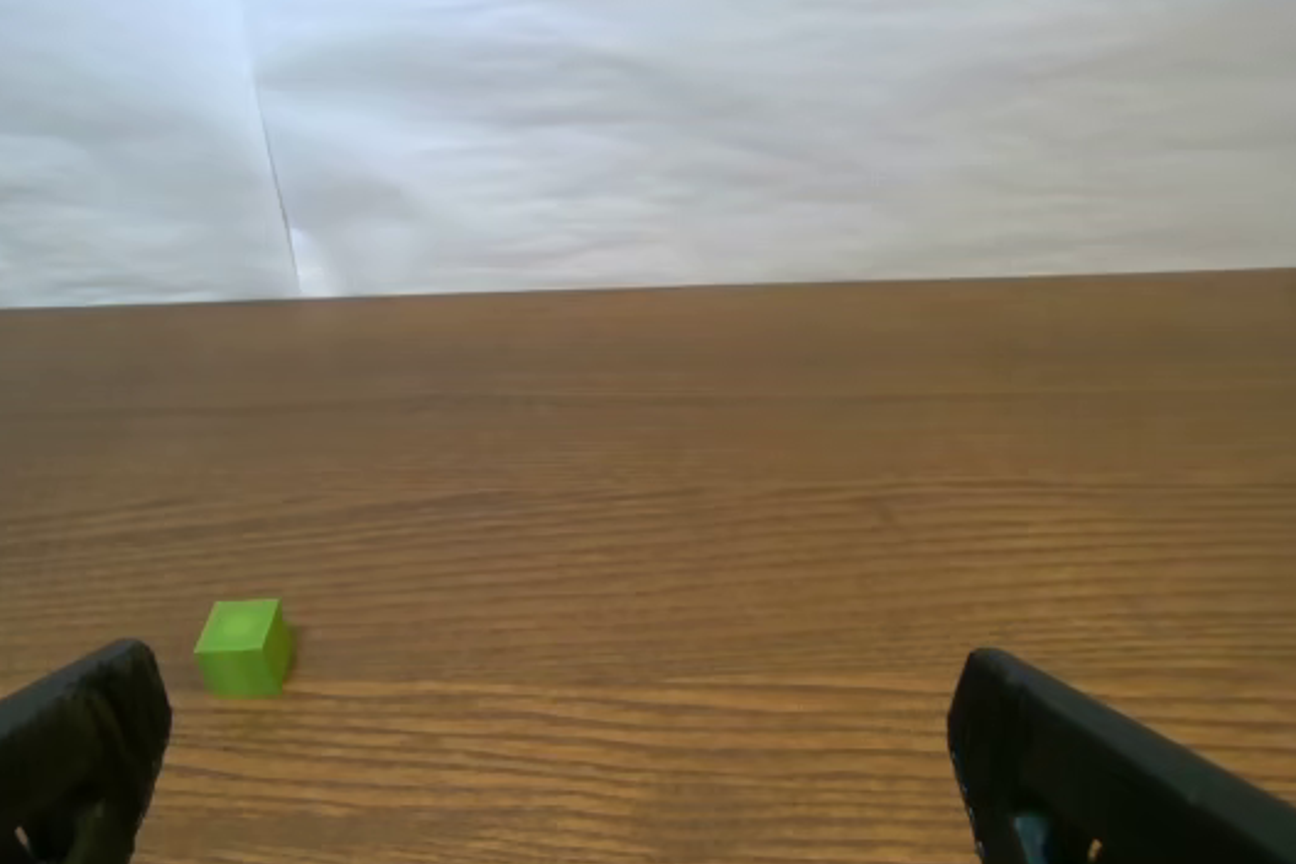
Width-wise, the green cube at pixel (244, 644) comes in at 3.5 centimetres.
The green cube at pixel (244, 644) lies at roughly 30.7 centimetres from the camera.
